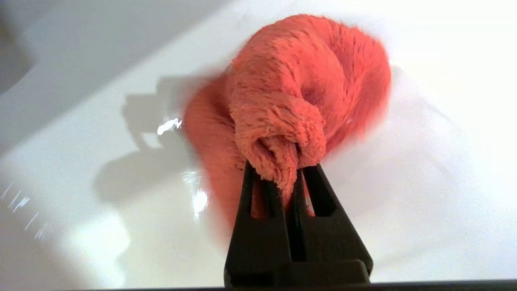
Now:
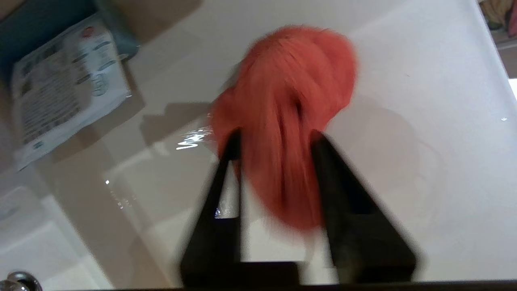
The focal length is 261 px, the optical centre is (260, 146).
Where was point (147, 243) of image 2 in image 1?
[64, 251]
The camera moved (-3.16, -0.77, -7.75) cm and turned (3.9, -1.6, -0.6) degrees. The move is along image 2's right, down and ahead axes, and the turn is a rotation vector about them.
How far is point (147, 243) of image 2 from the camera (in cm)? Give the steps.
Match in image 1: (64, 251)
Lens distortion: small
Corrected for the turn = (64, 251) rotated by (-3.9, 1.6, 0.6) degrees = (68, 268)
Shift in x = 68 - 147 = -79 px
Pixels from centre = 68 - 260 = -192 px
Depth = (focal length · move right - pixels from centre · move ahead) / shift = (261 · (-3.16) - (-192) · (-7.75)) / (-79) = (-824.76 - 1488) / (-79) = -2312.76 / (-79) = 29.3 cm
